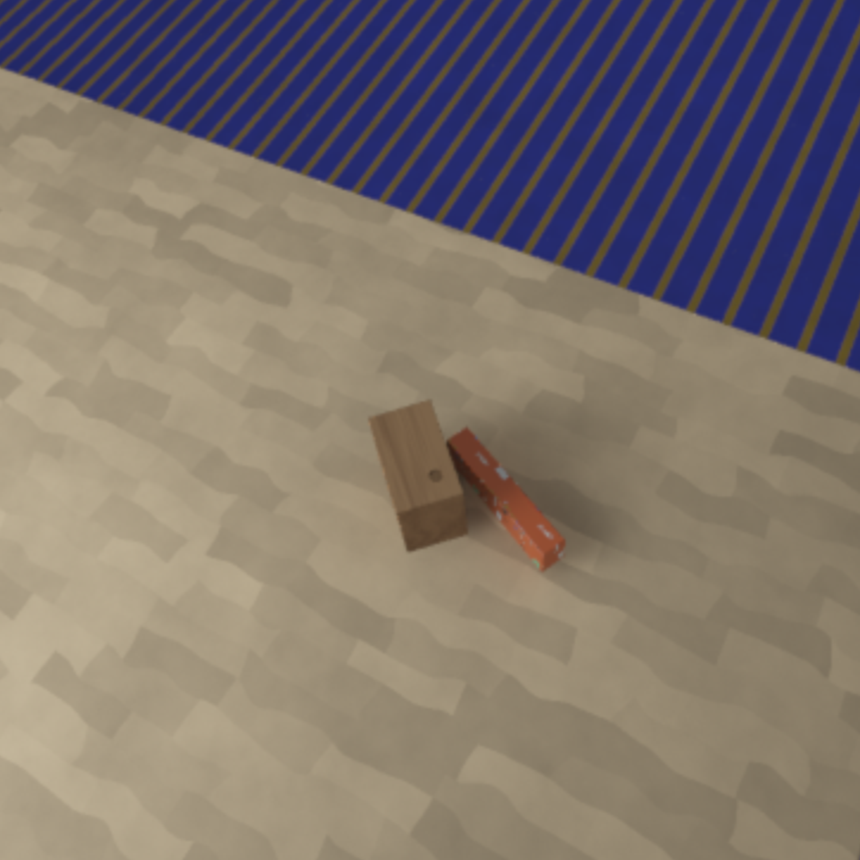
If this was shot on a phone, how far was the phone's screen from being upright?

62 degrees.

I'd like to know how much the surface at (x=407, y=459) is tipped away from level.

0 degrees.

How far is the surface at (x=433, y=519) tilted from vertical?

0 degrees.

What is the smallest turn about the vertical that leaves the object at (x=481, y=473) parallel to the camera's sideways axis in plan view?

54 degrees.

